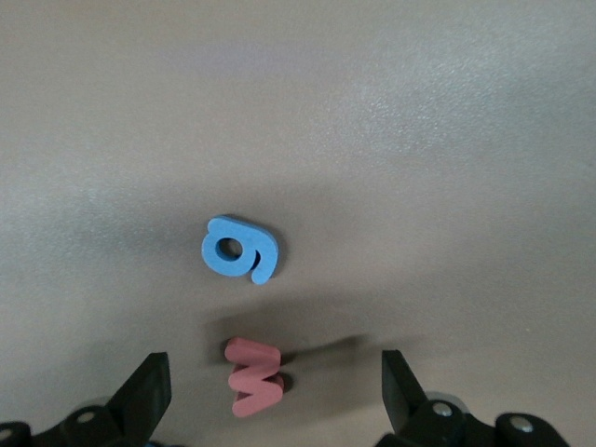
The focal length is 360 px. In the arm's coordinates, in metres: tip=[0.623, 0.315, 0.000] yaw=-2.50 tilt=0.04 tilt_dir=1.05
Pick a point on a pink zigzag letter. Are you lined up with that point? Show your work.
Pink zigzag letter: pixel (253, 374)
Going straight down, the gripper lands at: (276, 356)
Offset right in the image ≈ -0.010 m
Offset up in the image ≈ -0.008 m
Image right, in the arm's axes = (cos(yaw), sin(yaw)) = (cos(-2.50), sin(-2.50)) = (-0.801, -0.598)
Image up, in the arm's axes = (-sin(yaw), cos(yaw)) = (0.598, -0.801)
Move = offset right · image right + offset up · image up = -0.010 · (-0.801, -0.598) + (-0.008) · (0.598, -0.801) = (0.003, 0.012) m
Goal = tip + move = (0.623, 0.315) + (0.003, 0.012) = (0.626, 0.327) m
Distance to move = √(0.003² + 0.012²) = 0.012 m
Lined up (within 0.02 m)? 0.012 < 0.02, so yes
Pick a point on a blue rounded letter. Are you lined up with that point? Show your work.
Blue rounded letter: pixel (239, 250)
Going straight down, the gripper lands at: (276, 356)
Offset right in the image ≈ -0.015 m
Offset up in the image ≈ 0.048 m
Image right, in the arm's axes = (cos(yaw), sin(yaw)) = (cos(-2.50), sin(-2.50)) = (-0.801, -0.598)
Image up, in the arm's axes = (-sin(yaw), cos(yaw)) = (0.598, -0.801)
Move = offset right · image right + offset up · image up = -0.015 · (-0.801, -0.598) + 0.048 · (0.598, -0.801) = (0.041, -0.029) m
Goal = tip + move = (0.623, 0.315) + (0.041, -0.029) = (0.664, 0.286) m
Distance to move = √(0.041² + (-0.029)²) = 0.050 m
Lined up (within 0.02 m)? 0.050 ≥ 0.02, so no
